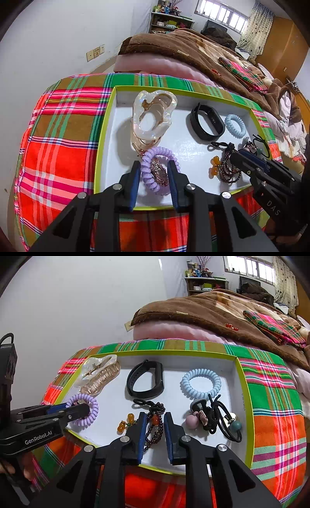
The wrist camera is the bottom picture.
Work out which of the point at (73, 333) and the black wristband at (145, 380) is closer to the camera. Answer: black wristband at (145, 380)
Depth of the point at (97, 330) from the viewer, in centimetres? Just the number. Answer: 82.7
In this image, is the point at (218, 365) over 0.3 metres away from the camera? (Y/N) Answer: N.
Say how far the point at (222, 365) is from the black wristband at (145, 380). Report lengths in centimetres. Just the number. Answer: 12.0
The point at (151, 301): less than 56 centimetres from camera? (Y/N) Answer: N.
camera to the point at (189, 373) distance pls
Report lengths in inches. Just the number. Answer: 6.5
